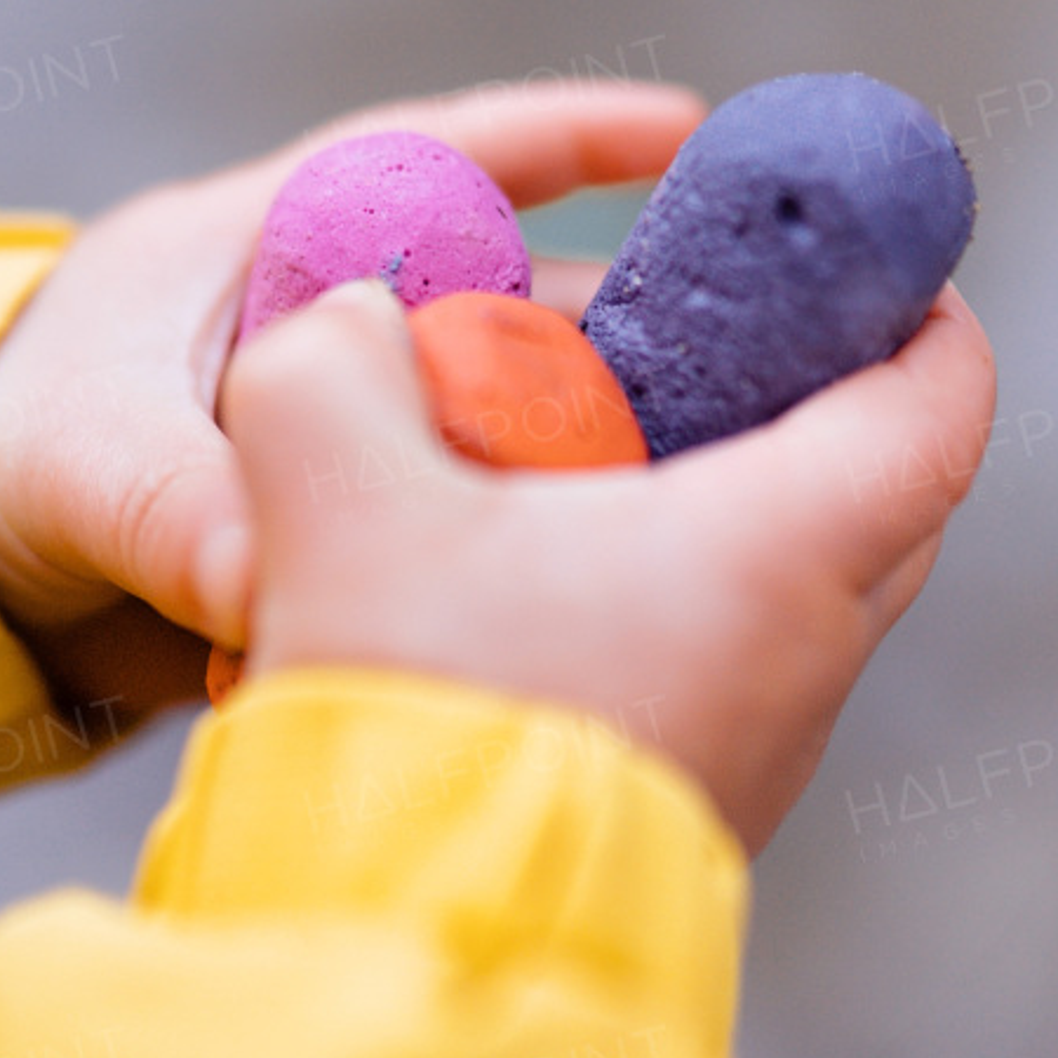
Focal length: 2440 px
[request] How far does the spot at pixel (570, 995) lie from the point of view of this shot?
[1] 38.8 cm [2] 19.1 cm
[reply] [2] 19.1 cm
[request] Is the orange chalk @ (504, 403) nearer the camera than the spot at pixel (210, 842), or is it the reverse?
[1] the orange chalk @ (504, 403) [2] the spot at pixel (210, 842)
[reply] [2] the spot at pixel (210, 842)
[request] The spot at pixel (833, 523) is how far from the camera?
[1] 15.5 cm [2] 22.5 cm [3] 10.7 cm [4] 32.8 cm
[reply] [2] 22.5 cm
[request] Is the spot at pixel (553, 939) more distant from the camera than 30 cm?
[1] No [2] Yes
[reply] [1] No
